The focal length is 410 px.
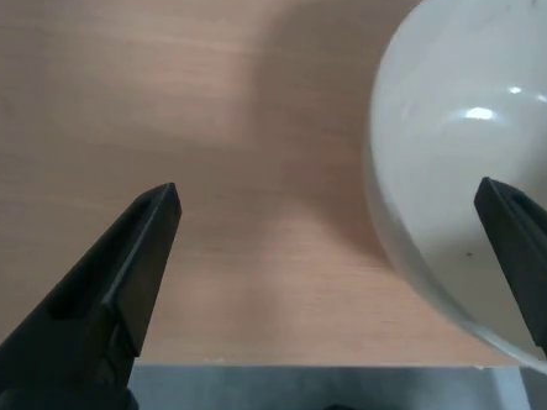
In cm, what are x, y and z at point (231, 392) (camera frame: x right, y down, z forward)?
(-8.8, 39.9, 85.3)

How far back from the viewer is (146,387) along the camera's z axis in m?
0.85

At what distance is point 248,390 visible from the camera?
0.85 m

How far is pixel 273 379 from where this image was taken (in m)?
0.86

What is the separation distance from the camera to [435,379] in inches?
34.07

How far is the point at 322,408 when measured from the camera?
845 millimetres

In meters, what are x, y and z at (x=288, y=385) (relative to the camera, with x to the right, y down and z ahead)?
(0.033, 0.391, 0.858)

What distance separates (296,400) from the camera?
0.85 m

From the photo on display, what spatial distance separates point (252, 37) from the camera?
26.1 cm

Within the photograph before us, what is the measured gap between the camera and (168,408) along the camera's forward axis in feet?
2.77

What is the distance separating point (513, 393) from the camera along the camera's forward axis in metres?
0.87
